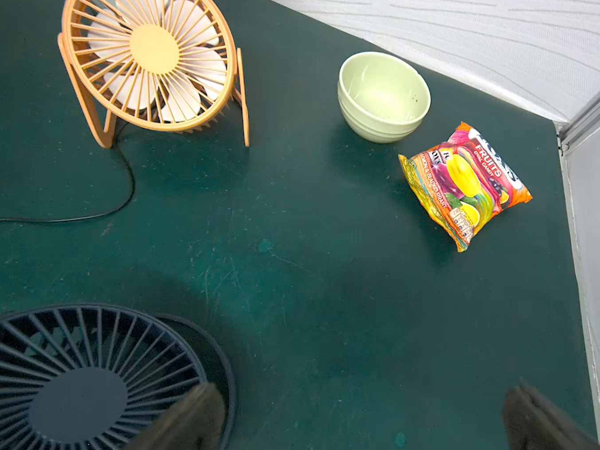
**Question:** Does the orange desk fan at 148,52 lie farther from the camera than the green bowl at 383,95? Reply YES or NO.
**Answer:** NO

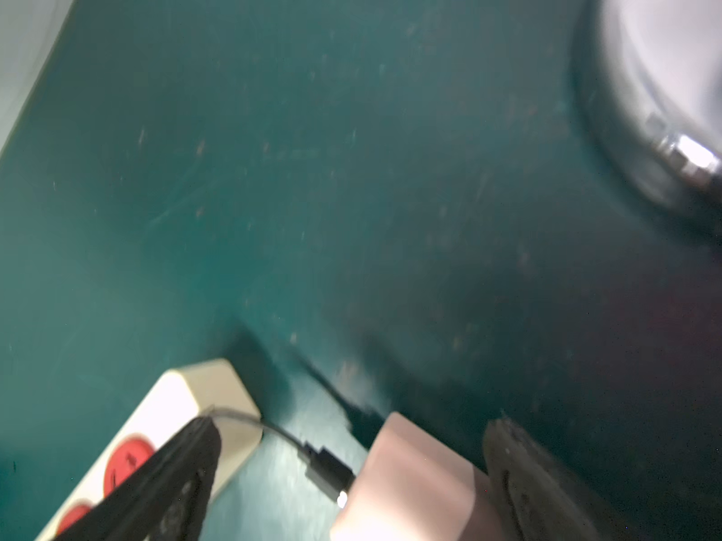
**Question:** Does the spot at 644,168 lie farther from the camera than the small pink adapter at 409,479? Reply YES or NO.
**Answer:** YES

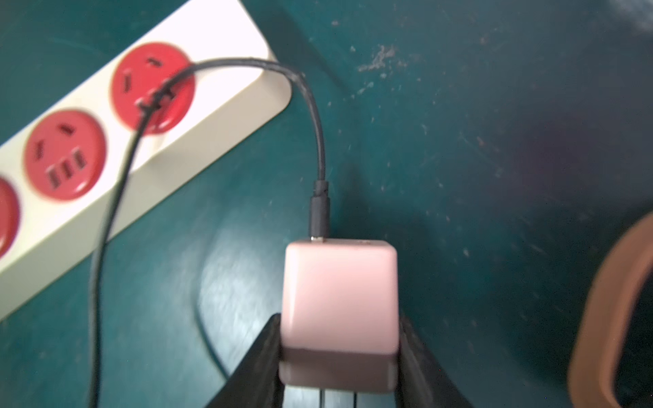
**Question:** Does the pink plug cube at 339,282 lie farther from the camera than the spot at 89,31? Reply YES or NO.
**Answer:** NO

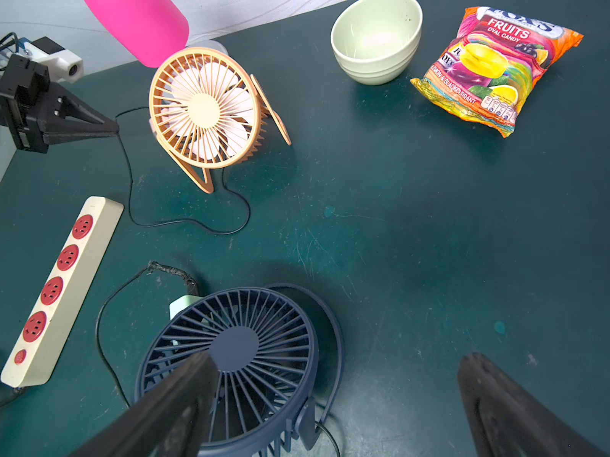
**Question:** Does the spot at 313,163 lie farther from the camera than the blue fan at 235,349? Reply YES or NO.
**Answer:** YES

